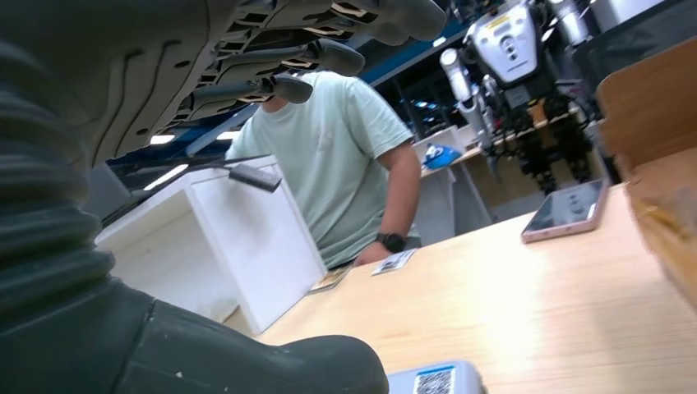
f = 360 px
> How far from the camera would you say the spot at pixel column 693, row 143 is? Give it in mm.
205
